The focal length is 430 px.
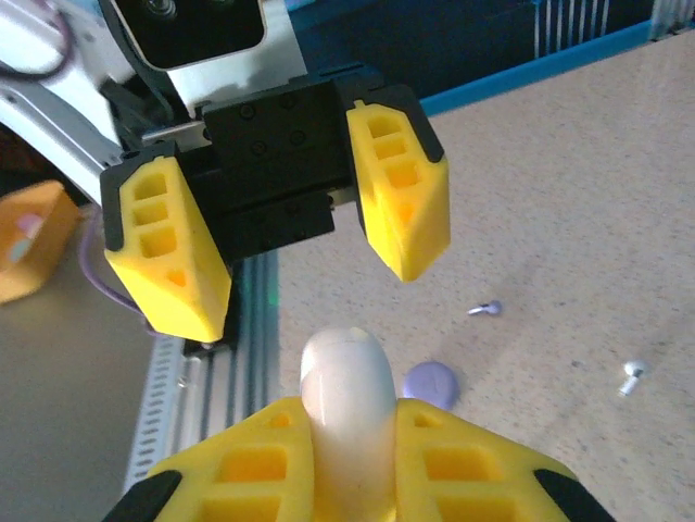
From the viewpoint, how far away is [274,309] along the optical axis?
52.4 centimetres

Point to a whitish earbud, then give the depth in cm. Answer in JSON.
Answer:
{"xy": [630, 375], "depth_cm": 35.0}

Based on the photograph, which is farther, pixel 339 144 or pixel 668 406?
pixel 668 406

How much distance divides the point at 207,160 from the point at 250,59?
0.136 ft

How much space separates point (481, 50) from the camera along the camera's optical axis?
2.319 feet

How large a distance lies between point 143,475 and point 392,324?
0.297 meters

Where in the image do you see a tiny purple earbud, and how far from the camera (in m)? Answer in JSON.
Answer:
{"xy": [485, 309], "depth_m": 0.424}

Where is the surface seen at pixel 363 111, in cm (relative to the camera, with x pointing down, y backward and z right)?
(-5.3, -14.8, 0.5)

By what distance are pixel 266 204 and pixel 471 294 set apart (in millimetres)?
324

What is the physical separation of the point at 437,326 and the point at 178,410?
0.297 m

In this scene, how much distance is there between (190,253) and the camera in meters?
0.123

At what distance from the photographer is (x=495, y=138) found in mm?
607

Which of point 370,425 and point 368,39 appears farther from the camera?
point 368,39

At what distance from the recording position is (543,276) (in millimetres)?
439

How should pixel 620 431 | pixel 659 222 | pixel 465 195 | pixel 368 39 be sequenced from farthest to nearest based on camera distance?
pixel 368 39 > pixel 465 195 > pixel 659 222 > pixel 620 431

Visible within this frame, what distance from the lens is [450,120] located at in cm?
67.0

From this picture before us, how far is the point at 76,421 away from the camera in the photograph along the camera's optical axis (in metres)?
0.500

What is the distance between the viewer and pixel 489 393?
0.380 meters

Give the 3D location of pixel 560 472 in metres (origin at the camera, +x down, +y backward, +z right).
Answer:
(0.030, -0.061, 0.031)
